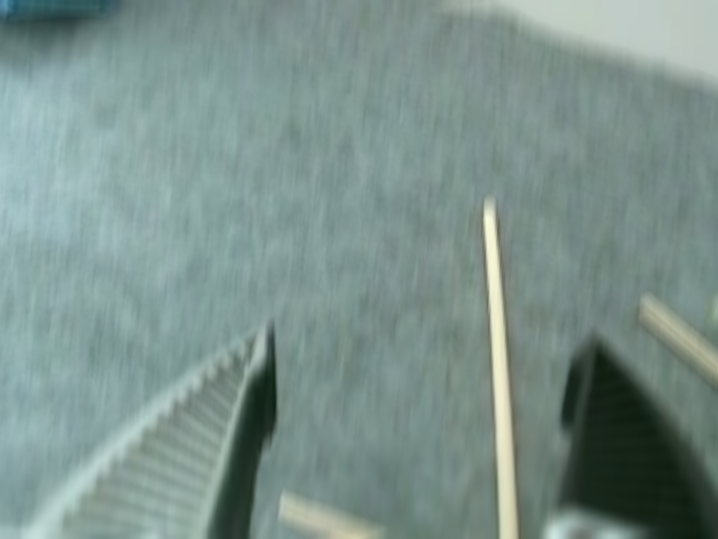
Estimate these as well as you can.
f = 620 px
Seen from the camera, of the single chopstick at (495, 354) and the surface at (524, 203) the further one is the surface at (524, 203).
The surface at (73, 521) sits 3.1 inches from the camera.
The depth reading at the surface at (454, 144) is 12.9 inches.
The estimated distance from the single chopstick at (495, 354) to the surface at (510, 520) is 2.4 inches.
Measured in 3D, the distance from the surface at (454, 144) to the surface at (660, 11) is 7.0 inches.
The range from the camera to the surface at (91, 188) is 10.7 inches.
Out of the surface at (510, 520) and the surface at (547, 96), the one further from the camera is the surface at (547, 96).
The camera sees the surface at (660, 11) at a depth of 15.4 inches.
